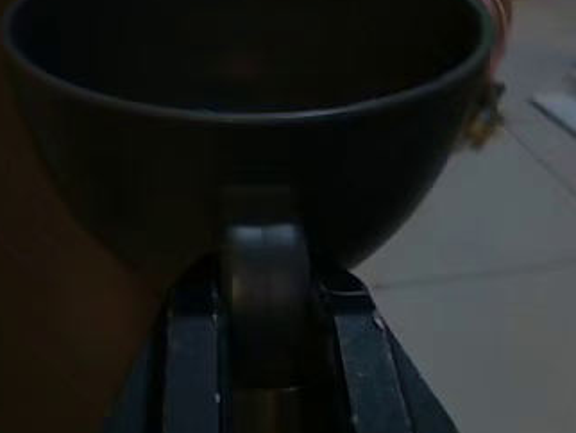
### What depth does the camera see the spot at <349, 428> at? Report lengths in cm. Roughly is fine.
7 centimetres

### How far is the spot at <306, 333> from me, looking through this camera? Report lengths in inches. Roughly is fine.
4 inches

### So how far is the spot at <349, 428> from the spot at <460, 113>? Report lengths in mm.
64 millimetres

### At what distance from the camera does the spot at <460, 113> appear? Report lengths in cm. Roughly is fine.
12 centimetres

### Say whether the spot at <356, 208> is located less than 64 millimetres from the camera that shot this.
no

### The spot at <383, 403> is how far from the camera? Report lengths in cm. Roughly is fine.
7 centimetres

